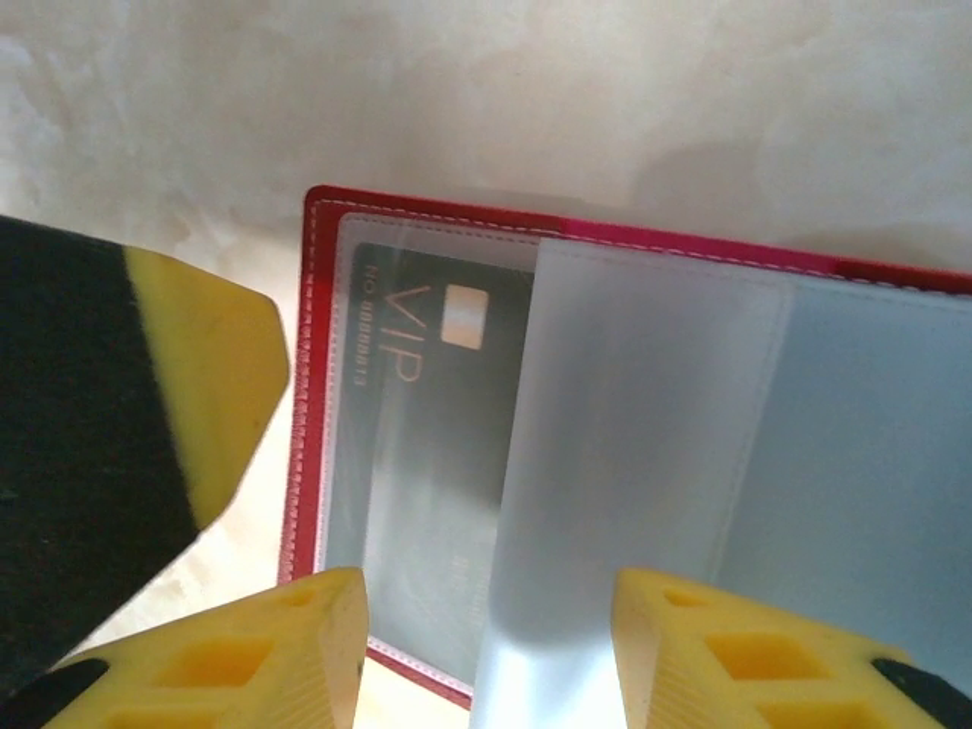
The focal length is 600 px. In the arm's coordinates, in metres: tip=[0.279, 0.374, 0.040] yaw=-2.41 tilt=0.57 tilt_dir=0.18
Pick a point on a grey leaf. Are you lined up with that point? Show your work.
Grey leaf: at (608, 456)
Going straight down, the gripper lands at: (532, 554)
Offset right in the picture ≈ 0.013 m
Offset up in the picture ≈ 0.019 m
Picture right, in the arm's axes = (cos(yaw), sin(yaw)) = (cos(-2.41), sin(-2.41)) = (-0.744, -0.668)
Picture up, in the arm's axes = (-sin(yaw), cos(yaw)) = (0.668, -0.744)
Move = offset right * picture right + offset up * picture up = 0.013 * (-0.744, -0.668) + 0.019 * (0.668, -0.744) = (0.003, -0.023) m
Goal = tip + move = (0.279, 0.374) + (0.003, -0.023) = (0.282, 0.351) m
Length of the move = sqrt(0.003^2 + (-0.023)^2) = 0.023 m
Lined up (within 0.02 m)? 0.023 >= 0.02, so no
